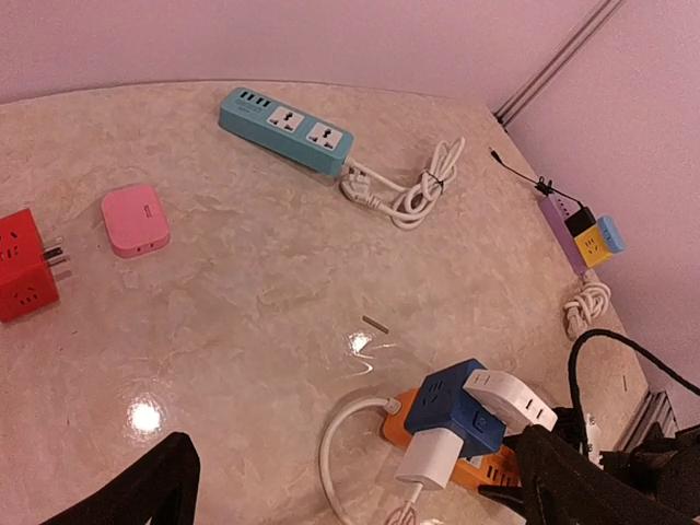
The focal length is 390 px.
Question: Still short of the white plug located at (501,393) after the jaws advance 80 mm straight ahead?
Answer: Yep.

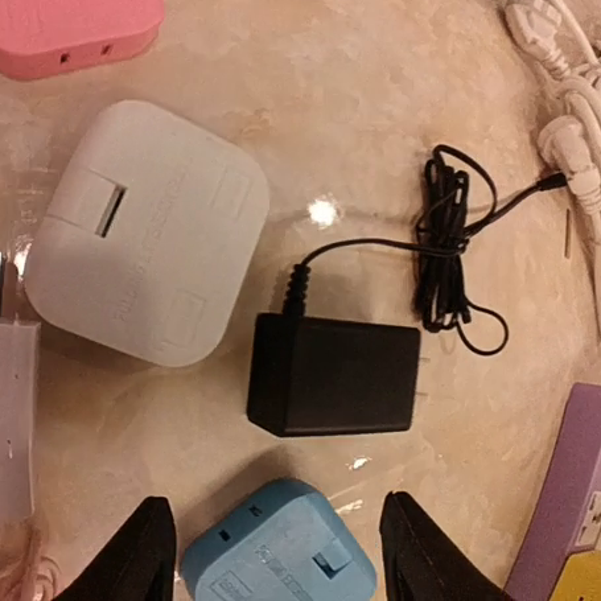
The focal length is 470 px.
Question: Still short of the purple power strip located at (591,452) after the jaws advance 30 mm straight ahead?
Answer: Yep.

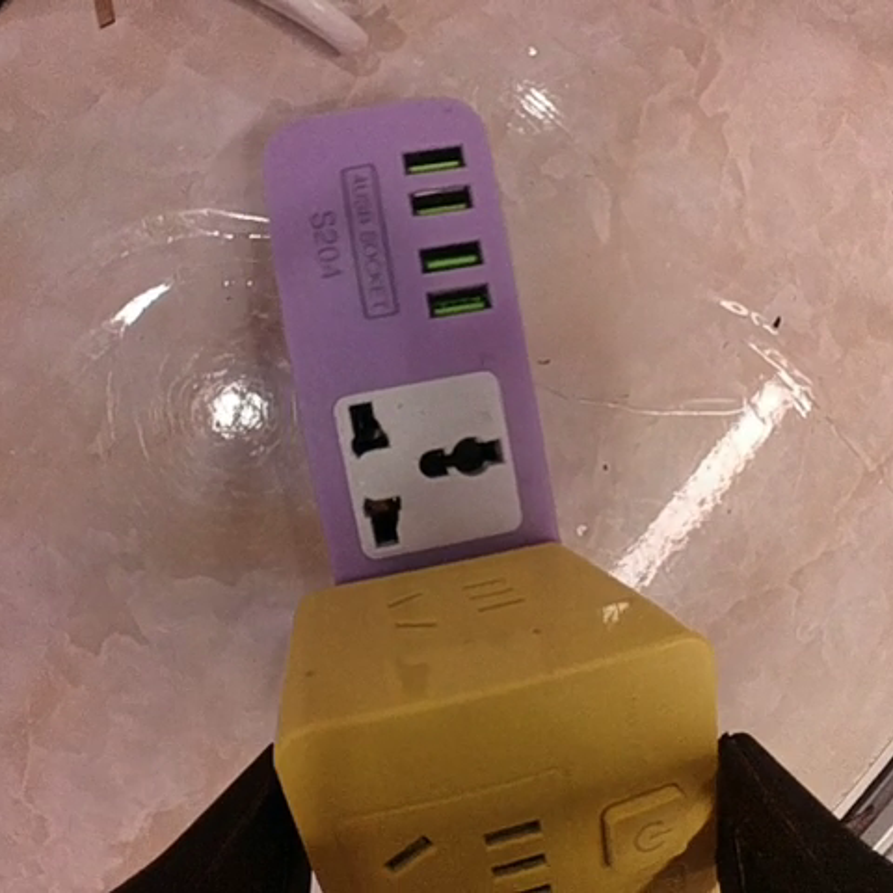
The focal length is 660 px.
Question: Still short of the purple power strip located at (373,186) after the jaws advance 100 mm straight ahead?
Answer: Nope.

